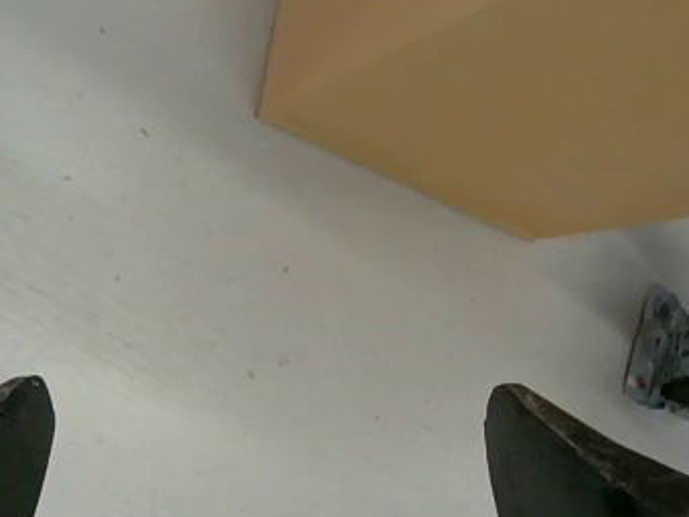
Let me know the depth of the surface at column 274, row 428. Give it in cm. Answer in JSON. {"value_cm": 37.9}
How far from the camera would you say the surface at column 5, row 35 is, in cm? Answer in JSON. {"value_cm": 32.2}
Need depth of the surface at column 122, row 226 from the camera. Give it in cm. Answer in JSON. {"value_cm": 34.3}
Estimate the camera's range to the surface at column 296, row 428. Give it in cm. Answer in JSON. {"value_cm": 38.6}
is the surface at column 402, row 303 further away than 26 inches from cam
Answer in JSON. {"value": false}
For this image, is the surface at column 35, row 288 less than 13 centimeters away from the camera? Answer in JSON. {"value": false}
